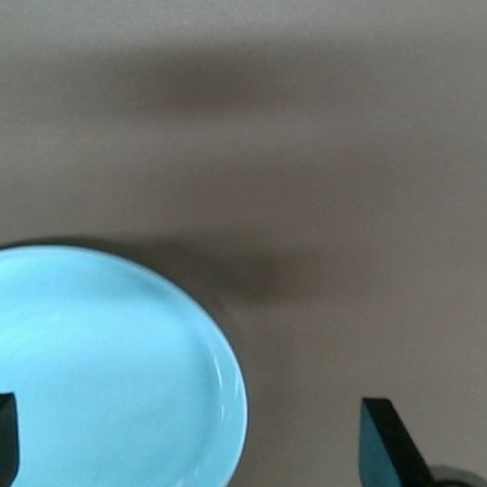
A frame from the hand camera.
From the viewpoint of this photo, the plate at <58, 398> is 0.306 m away.
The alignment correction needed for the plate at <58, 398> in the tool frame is 0.080 m left and 0.061 m down.
